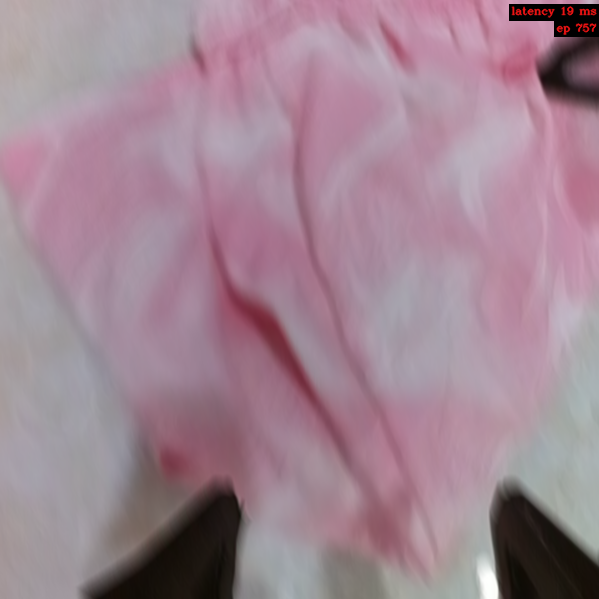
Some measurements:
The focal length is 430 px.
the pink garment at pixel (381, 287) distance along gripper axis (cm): 8
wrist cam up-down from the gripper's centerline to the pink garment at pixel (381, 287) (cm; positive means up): +2
